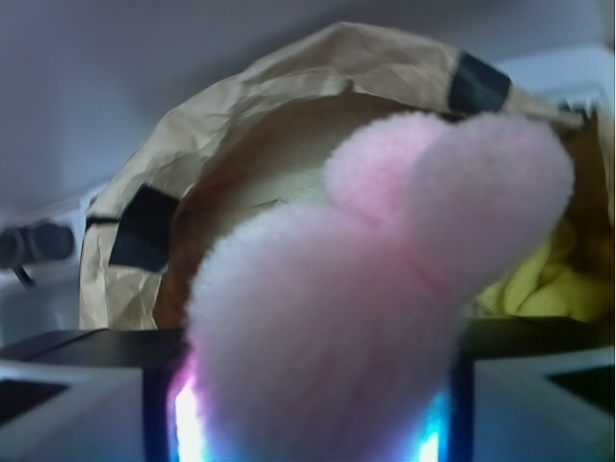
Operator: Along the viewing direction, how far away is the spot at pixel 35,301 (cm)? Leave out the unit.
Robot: 34
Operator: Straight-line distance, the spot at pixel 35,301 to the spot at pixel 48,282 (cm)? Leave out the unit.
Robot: 3
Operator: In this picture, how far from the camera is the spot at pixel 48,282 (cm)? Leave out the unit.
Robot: 33
